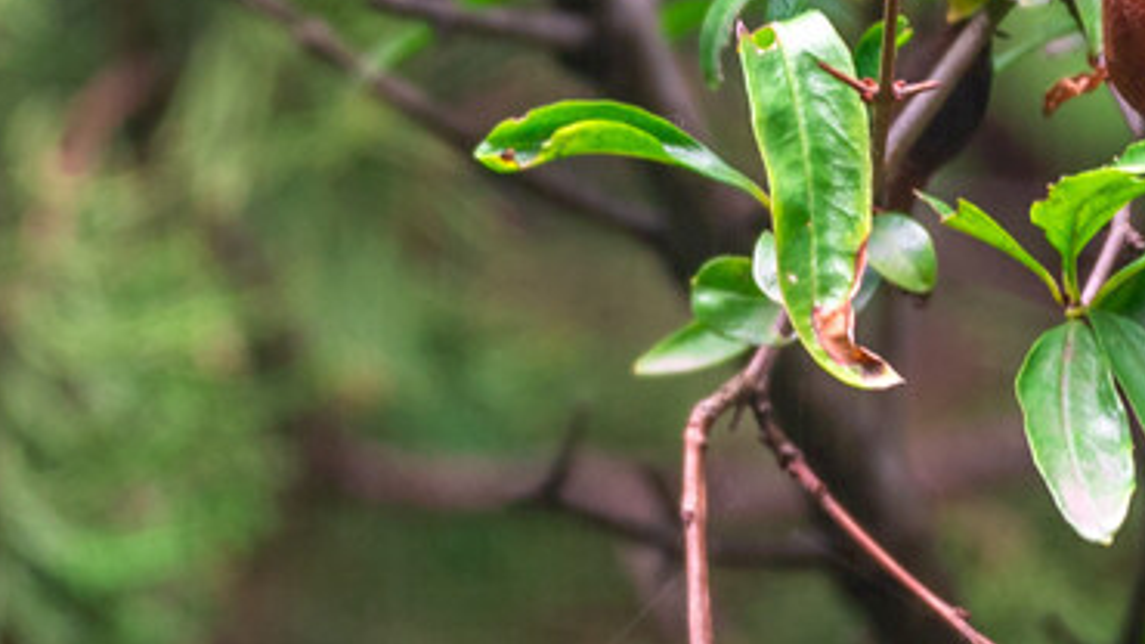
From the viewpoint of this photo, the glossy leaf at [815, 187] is 37.8 cm away.
